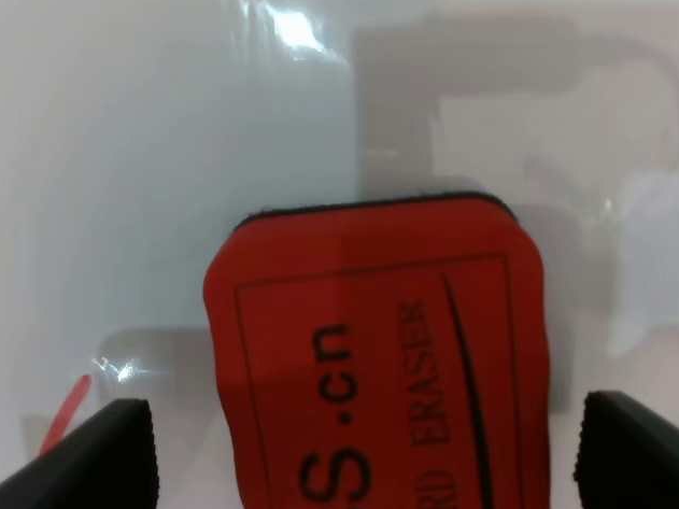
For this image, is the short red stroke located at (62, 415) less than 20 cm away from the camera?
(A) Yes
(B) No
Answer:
A
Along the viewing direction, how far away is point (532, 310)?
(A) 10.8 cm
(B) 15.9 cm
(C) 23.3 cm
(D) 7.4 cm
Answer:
A
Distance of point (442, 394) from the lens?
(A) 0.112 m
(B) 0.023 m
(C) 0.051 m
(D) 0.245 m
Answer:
A
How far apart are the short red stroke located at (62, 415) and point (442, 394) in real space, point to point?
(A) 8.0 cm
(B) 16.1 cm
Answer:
A
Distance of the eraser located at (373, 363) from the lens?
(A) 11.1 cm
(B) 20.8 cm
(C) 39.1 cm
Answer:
A
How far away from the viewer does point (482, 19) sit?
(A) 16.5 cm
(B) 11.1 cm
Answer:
B
